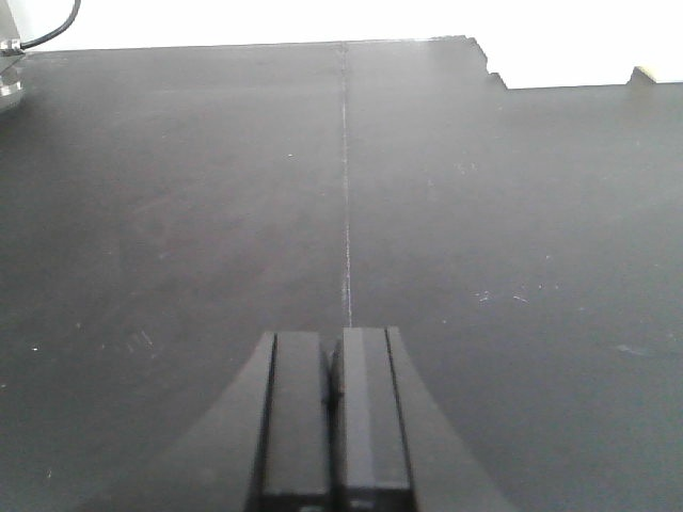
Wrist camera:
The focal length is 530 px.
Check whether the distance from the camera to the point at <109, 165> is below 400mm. no
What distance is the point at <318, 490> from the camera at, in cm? 7.2cm
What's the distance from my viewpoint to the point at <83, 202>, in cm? 43.0cm
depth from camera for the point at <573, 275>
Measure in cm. 33.4cm
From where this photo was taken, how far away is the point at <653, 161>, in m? 0.441m
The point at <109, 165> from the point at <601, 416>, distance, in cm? 42.6cm
